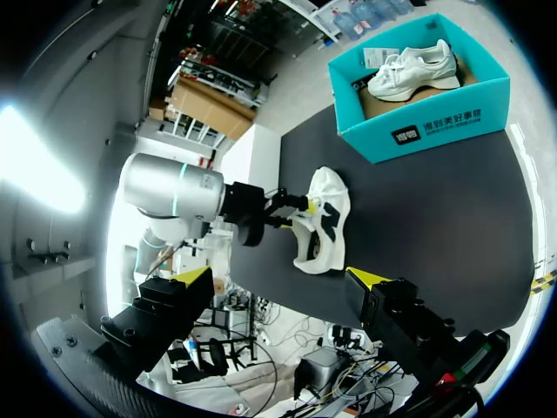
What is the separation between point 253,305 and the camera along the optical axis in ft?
6.290

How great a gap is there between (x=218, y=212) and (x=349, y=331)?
3.667 feet

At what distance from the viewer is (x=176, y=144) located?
426.9cm

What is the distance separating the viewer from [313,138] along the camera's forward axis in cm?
63.3

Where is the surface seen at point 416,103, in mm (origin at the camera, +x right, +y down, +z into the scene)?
(223, -165, 202)

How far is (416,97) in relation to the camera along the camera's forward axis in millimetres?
320

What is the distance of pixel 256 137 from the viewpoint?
0.715 metres

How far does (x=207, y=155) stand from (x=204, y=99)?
2178 mm

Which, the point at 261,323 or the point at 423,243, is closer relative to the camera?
the point at 423,243

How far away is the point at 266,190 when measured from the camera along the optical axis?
702 millimetres

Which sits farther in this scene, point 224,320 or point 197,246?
point 197,246

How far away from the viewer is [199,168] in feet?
0.987

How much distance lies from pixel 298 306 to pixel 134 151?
5301mm

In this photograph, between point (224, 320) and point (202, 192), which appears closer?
point (202, 192)

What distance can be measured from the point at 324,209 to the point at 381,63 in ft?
1.520

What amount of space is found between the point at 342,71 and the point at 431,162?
0.361 m

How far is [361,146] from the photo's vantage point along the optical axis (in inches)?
14.18

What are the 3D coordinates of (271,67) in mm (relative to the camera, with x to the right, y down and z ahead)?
(-179, -3160, 3386)

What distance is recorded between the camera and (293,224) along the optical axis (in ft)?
1.429

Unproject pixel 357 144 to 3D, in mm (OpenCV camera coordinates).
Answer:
(167, -129, 352)

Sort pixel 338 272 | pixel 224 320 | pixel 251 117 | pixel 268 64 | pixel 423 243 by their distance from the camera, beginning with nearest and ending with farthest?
pixel 423 243 < pixel 338 272 < pixel 224 320 < pixel 251 117 < pixel 268 64

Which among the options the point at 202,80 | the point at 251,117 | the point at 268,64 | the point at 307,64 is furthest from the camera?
the point at 268,64

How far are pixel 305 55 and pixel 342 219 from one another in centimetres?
323.1
